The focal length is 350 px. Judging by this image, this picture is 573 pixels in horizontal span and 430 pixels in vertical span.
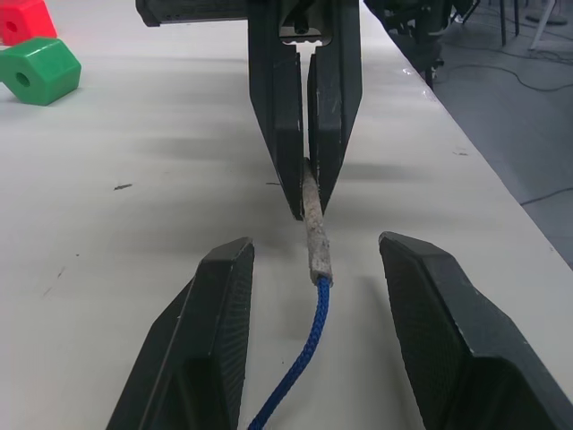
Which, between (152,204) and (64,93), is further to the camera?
(64,93)

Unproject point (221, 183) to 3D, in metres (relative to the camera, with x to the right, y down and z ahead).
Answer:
(-0.027, -0.013, 0.151)

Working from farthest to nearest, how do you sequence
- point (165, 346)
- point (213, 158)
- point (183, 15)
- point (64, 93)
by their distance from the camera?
point (64, 93) > point (213, 158) > point (183, 15) > point (165, 346)

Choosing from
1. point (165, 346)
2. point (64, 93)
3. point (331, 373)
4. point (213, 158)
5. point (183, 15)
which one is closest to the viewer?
point (165, 346)

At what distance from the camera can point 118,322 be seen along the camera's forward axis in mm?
100

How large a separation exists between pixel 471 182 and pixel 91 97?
21.7 centimetres

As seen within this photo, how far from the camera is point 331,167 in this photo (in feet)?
0.340

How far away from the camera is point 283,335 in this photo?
9.8 centimetres

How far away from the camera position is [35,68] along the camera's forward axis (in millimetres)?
189

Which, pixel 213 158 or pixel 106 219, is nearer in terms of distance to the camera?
pixel 106 219

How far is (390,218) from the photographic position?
13.7cm

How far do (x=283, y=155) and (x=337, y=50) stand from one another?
3.7 centimetres

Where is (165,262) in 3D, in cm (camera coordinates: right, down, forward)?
(-4.0, 1.6, 11.7)

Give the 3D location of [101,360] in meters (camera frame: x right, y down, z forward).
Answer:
(-0.049, 0.039, 0.092)

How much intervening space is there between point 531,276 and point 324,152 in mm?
83

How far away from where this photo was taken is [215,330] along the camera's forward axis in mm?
61

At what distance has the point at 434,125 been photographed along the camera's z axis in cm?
19.7

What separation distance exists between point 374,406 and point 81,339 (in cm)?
8.0

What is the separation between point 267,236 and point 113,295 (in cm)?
5.3

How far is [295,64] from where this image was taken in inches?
4.18

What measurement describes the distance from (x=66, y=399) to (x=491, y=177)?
0.176m

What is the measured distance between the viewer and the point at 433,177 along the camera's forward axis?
0.522ft

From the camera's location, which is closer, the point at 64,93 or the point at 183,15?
the point at 183,15
